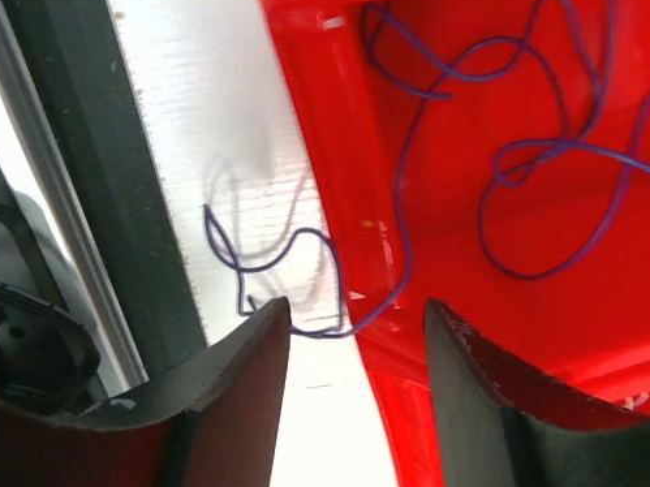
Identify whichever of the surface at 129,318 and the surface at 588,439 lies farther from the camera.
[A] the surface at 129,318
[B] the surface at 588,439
[A]
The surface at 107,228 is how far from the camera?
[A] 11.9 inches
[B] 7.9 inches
[B]
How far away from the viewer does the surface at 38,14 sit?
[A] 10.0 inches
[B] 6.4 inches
[B]
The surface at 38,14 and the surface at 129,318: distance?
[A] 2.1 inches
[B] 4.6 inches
[B]
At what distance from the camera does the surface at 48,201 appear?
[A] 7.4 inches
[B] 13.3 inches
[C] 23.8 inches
[A]
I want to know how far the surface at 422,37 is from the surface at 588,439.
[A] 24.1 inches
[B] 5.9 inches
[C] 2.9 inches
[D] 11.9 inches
[B]
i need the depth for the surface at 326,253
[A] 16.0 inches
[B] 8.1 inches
[B]
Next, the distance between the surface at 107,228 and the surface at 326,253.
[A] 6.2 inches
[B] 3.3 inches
[B]
